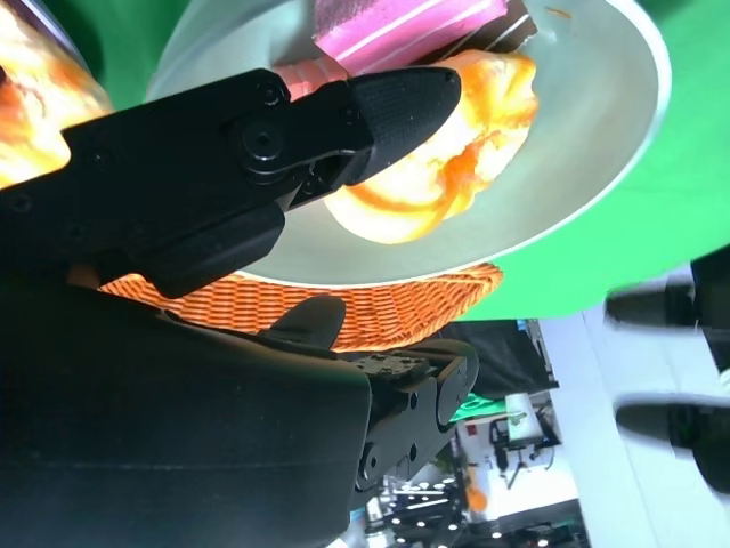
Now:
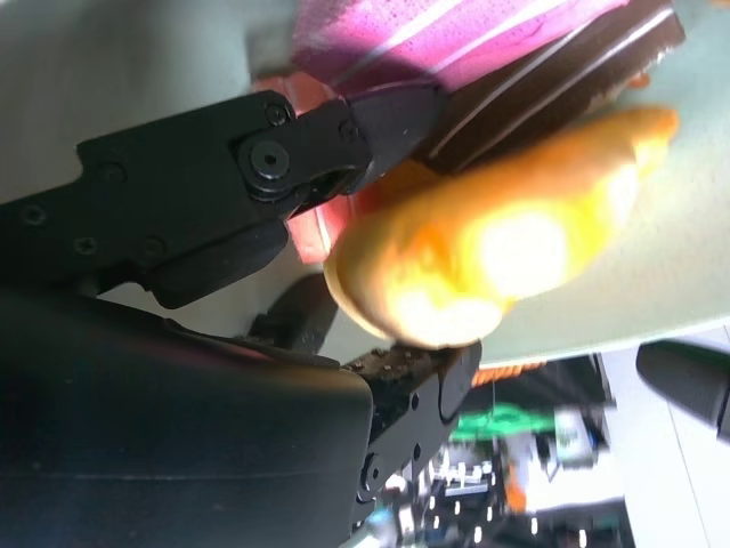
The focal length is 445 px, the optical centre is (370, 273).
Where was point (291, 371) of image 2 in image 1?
on the gripper
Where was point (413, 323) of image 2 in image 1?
[403, 191]
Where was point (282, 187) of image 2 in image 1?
on the gripper
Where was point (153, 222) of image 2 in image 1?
on the gripper
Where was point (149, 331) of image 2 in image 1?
on the gripper
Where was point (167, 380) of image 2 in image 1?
on the gripper
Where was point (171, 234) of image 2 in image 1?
on the gripper
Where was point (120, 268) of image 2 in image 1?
on the gripper
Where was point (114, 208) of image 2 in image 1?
on the gripper
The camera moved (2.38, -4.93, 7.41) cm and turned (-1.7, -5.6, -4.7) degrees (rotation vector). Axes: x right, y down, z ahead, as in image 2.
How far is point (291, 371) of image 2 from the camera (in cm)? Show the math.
In image 1: it moves with the camera, so can't triangulate
Depth ≈ 6.5 cm
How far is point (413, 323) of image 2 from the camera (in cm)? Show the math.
In image 1: (403, 191)
Lens distortion: small
With the camera's turn undone = (403, 191) rotated by (1.7, 5.6, 4.7) degrees = (455, 181)
Parallax in y = 181 − 323 = -142 px
Pixels from centre = 181 − 273 = -92 px
Depth = (focal length × move down − pixels from centre × move ahead) / parallax = (445 × (-4.93) − (-92) × 7.41) / (-142) = (-2193.85 − (-681.72)) / (-142) = -1512.13 / (-142) = 10.6 cm
